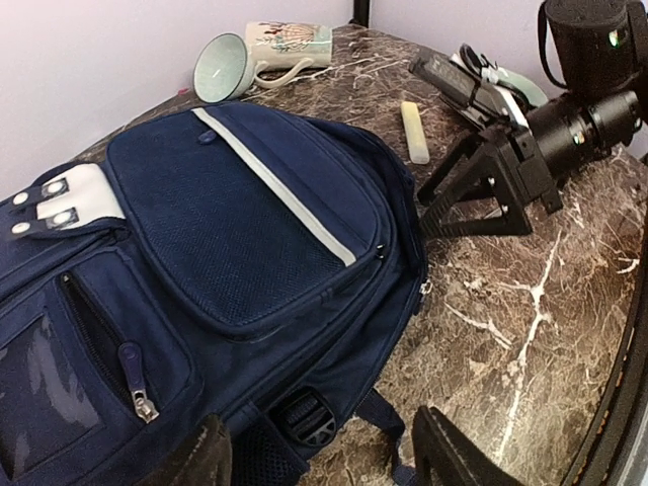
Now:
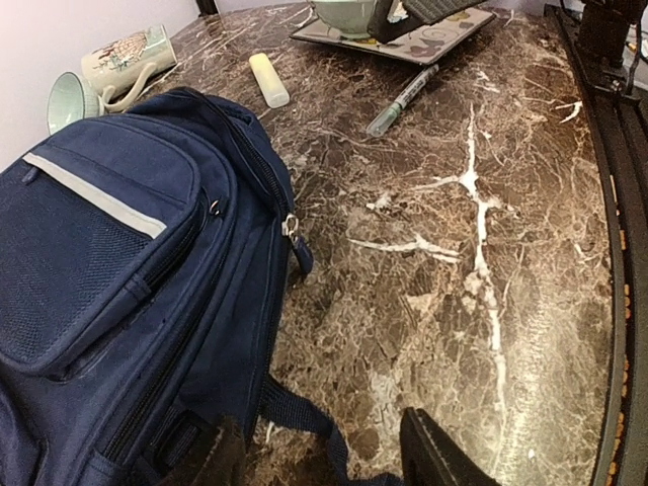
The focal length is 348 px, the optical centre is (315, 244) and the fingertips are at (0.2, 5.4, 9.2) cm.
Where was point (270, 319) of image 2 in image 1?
[392, 345]
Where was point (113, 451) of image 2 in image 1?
[262, 403]
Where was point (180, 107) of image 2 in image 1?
[362, 146]
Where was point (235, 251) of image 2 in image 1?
[382, 288]
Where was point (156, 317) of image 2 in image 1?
[321, 317]
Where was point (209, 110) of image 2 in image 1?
[390, 166]
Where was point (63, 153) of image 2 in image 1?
[244, 132]
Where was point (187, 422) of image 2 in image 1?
[311, 395]
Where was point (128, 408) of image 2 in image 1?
[284, 376]
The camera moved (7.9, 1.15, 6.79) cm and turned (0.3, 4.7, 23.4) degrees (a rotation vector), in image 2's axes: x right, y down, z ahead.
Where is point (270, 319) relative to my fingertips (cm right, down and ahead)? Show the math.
Match in image 1: (392, 345)
Lens distortion: small
Corrected for the turn = (392, 345) rotated by (-0.3, -4.7, -23.4) degrees = (397, 312)
Disparity in x = 397 − 270 = 127 px
Pixels from centre = 397 − 315 = 82 px
Depth = (focal length × move right − pixels from centre × move ahead) / disparity = (348 × 7.9 − 82 × 6.79) / 127 = (2749.2 − 556.78) / 127 = 2192.42 / 127 = 17.3 cm
Right of the camera = (x − centre x) × depth / focal length = (270 − 315) × 17.3 / 348 = -2.2 cm
Down from the camera = (y − centre y) × depth / focal length = (319 − 244) × 17.3 / 348 = 3.7 cm
Offset = (right, down, depth) − fingertips = (-2.2, 3.7, 17.3) − (0.2, 5.4, 9.2) = (-2.4, -1.7, 8.1) cm
Between the fingers? no
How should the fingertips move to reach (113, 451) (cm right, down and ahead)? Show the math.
Match in image 1: (262, 403)
Lens distortion: too large to triangulate
Depth by eye ≈ 11.2 cm
Right of the camera ≈ -8.5 cm
Down from the camera ≈ 8.8 cm
Offset = (right, down, depth) − fingertips = (-8.5, 8.8, 11.2) − (0.2, 5.4, 9.2) = (-8.7, 3.4, 2.0) cm
Between the fingers? no
